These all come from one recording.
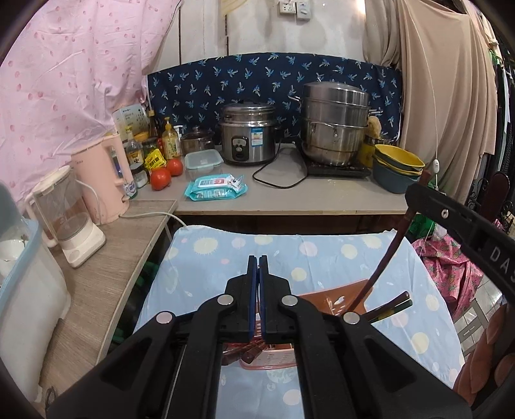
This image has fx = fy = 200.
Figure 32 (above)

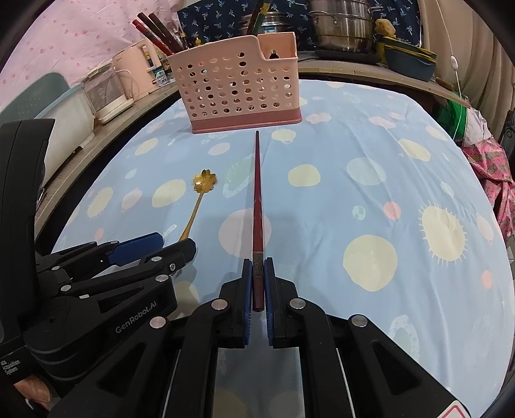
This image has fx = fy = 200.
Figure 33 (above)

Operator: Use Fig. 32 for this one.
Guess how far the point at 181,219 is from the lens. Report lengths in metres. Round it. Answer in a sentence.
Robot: The camera is 0.60 m from the point at 181,219.
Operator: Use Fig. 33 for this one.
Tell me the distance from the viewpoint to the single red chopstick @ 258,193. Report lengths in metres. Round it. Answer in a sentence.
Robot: It's roughly 0.18 m from the lens.
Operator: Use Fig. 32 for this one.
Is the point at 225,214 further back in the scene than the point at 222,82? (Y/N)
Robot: N
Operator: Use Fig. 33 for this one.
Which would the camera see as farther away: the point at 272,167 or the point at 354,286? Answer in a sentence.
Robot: The point at 272,167, it's more distant.
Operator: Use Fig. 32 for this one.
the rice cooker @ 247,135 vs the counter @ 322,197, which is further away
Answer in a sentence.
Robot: The rice cooker, it's more distant.
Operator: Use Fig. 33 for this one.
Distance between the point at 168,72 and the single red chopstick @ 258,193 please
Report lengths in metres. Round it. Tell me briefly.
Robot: 0.97 m or so.
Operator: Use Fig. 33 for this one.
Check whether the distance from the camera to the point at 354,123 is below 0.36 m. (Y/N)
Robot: Y
